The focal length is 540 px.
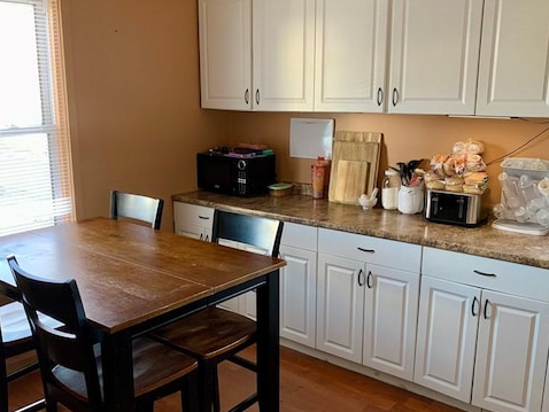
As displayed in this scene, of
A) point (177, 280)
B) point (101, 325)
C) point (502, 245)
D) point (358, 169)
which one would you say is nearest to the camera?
point (101, 325)

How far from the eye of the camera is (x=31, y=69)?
111 inches

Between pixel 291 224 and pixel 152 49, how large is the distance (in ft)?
4.70

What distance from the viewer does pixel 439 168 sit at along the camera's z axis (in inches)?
117

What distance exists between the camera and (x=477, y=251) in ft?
8.00

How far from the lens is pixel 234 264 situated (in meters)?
2.16

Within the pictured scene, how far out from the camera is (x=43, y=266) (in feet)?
7.03

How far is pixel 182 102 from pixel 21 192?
125 centimetres

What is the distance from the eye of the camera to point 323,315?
9.96ft

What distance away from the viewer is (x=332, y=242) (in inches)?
115

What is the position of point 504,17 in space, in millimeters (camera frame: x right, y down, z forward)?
(1053, -863, 2548)

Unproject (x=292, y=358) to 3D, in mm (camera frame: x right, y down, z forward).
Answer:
(105, 910, 3196)

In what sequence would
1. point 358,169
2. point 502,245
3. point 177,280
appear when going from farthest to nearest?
point 358,169, point 502,245, point 177,280

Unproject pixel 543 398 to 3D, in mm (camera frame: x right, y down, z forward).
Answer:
(1168, 840, 2390)

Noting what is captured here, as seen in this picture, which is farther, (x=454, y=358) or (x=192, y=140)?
(x=192, y=140)

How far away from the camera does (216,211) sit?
2594mm

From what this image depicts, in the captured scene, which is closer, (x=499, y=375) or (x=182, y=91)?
(x=499, y=375)

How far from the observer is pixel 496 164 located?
295 centimetres

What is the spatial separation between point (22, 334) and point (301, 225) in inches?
60.4

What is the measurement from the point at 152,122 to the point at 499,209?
6.97 feet

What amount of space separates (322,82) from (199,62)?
99 cm

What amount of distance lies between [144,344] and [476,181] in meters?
1.79

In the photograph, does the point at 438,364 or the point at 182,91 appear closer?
the point at 438,364
